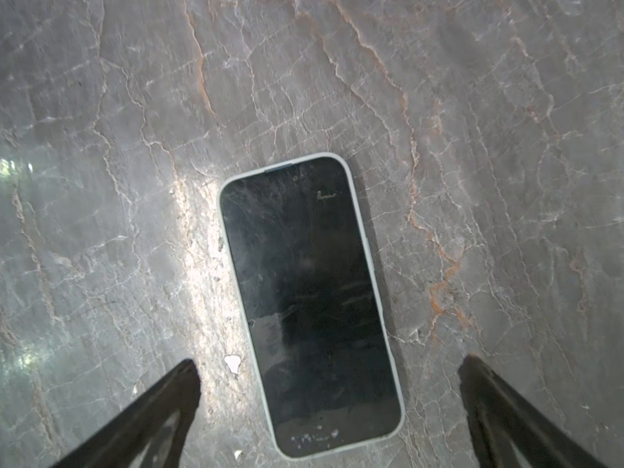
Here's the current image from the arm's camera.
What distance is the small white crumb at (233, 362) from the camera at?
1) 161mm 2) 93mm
1)
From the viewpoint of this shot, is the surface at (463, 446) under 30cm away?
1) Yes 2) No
1)
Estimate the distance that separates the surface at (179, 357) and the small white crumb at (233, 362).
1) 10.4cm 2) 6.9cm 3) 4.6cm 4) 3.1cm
4)
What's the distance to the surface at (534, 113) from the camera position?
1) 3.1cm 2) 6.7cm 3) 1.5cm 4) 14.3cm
4)
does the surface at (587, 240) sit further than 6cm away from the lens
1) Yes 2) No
1)
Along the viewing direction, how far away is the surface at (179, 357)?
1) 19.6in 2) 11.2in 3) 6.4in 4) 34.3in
3)
